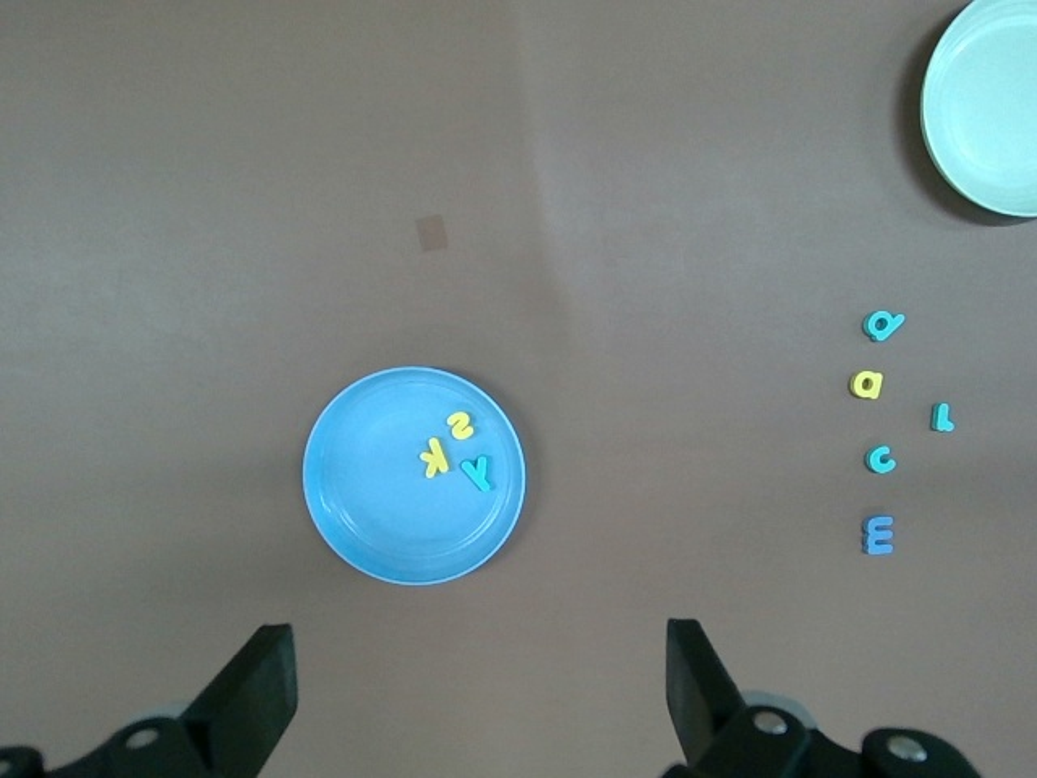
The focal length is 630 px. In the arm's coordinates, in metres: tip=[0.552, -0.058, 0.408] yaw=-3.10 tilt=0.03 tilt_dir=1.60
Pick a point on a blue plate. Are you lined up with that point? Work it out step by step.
Blue plate: pixel (412, 462)
Where the gripper would land: (512, 410)
Gap right in the picture ≈ -0.093 m
Gap up in the picture ≈ -0.045 m
Picture right, in the arm's axes = (cos(yaw), sin(yaw)) = (cos(-3.10), sin(-3.10)) = (-0.999, -0.042)
Picture up, in the arm's axes = (-sin(yaw), cos(yaw)) = (0.042, -0.999)
Move = gap right · picture right + gap up · picture up = -0.093 · (-0.999, -0.042) + (-0.045) · (0.042, -0.999) = (0.091, 0.049) m
New position = tip + move = (0.552, -0.058) + (0.091, 0.049) = (0.643, -0.009) m
Distance to move = √(0.091² + 0.049²) = 0.103 m
Lined up (within 0.02 m)? 0.103 ≥ 0.02, so no
